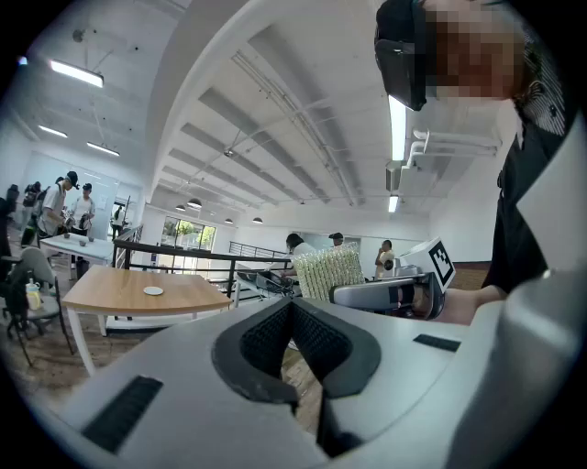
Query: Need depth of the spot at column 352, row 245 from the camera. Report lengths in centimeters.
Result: 17.7 cm.
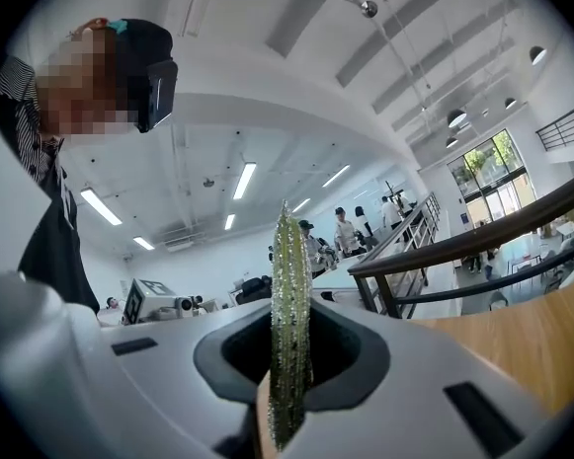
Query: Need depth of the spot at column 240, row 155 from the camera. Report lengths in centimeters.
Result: 296.4 cm.
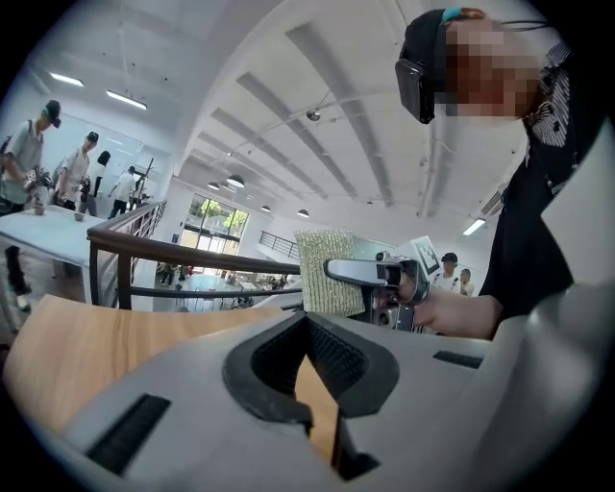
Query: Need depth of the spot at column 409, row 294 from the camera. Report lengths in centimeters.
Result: 18.0 cm.
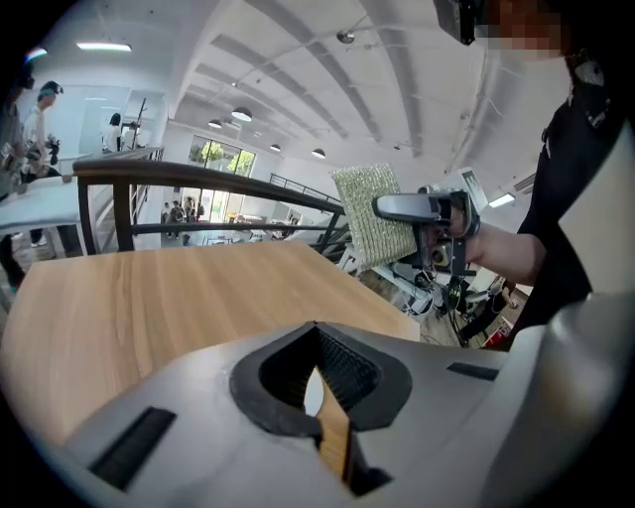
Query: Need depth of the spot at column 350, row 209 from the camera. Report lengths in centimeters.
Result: 16.4 cm.
